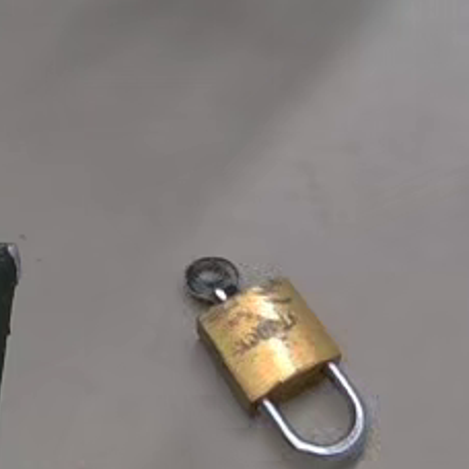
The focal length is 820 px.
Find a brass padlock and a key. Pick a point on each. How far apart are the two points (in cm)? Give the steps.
Brass padlock: pixel (272, 334), depth ≈ 16.3 cm
Key: pixel (210, 282), depth ≈ 17.3 cm
Difference in the image plane ≈ 1.6 cm
Depth difference = 17.3 - 16.3 = 1.0 cm
Distance = √(difference in the image plane² + depth difference²) = √(1.6² + 1.0²) = 1.9 cm
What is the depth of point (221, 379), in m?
0.161
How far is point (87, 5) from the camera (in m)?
0.230
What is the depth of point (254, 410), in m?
0.157
